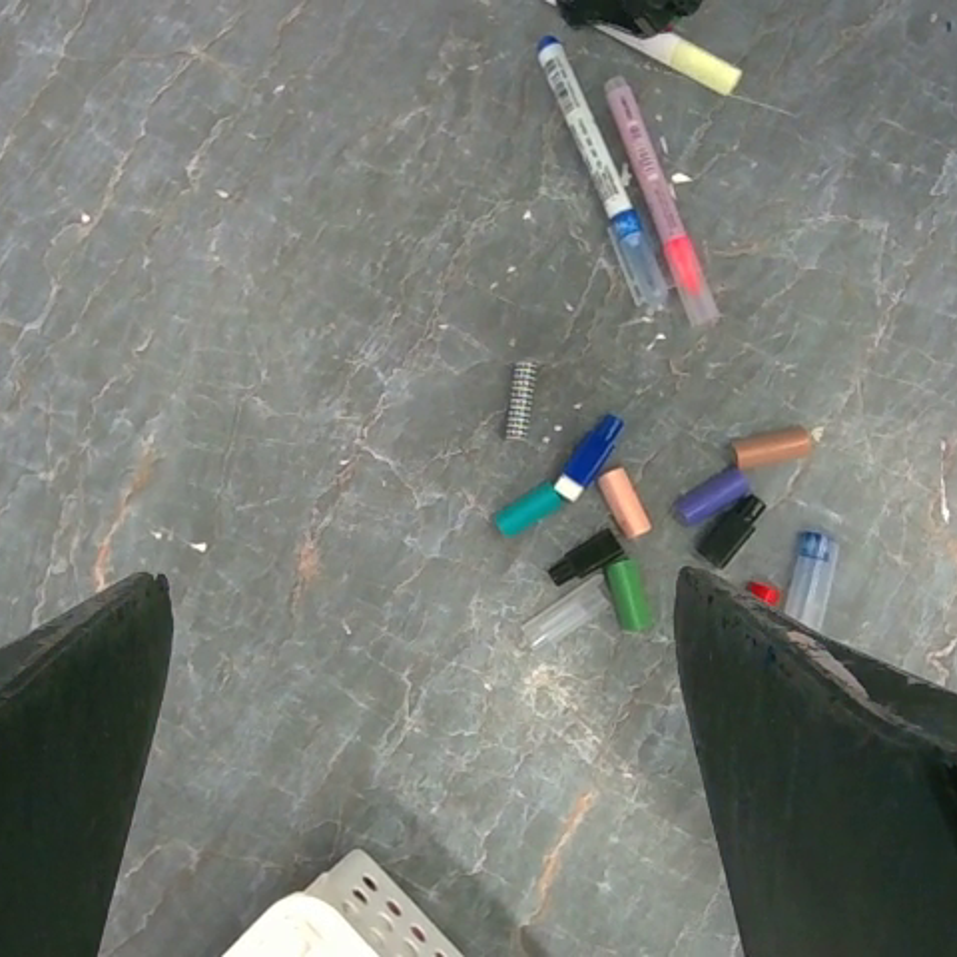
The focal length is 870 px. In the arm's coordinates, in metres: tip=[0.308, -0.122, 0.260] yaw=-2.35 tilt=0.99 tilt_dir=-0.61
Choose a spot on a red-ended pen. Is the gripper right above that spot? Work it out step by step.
Red-ended pen: pixel (658, 200)
Where the gripper would land: (562, 567)
Offset right in the picture ≈ 0.046 m
Offset up in the picture ≈ 0.159 m
Picture right, in the arm's axes = (cos(yaw), sin(yaw)) = (cos(-2.35), sin(-2.35)) = (-0.703, -0.711)
Picture up, in the arm's axes = (-sin(yaw), cos(yaw)) = (0.711, -0.703)
Move = offset right * picture right + offset up * picture up = 0.046 * (-0.703, -0.711) + 0.159 * (0.711, -0.703) = (0.081, -0.144) m
New position = tip + move = (0.308, -0.122) + (0.081, -0.144) = (0.389, -0.266) m
Length of the move = sqrt(0.081^2 + (-0.144)^2) = 0.165 m
Lined up (within 0.02 m)? 0.165 >= 0.02, so no
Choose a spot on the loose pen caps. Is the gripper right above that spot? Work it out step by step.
Loose pen caps: pixel (623, 497)
Where the gripper would land: (562, 567)
Offset right in the picture ≈ 0.026 m
Offset up in the picture ≈ 0.030 m
Picture right, in the arm's axes = (cos(yaw), sin(yaw)) = (cos(-2.35), sin(-2.35)) = (-0.703, -0.711)
Picture up, in the arm's axes = (-sin(yaw), cos(yaw)) = (0.711, -0.703)
Move = offset right * picture right + offset up * picture up = 0.026 * (-0.703, -0.711) + 0.030 * (0.711, -0.703) = (0.003, -0.040) m
New position = tip + move = (0.308, -0.122) + (0.003, -0.040) = (0.311, -0.162) m
Length of the move = sqrt(0.003^2 + (-0.040)^2) = 0.040 m
Lined up (within 0.02 m)? 0.040 >= 0.02, so no
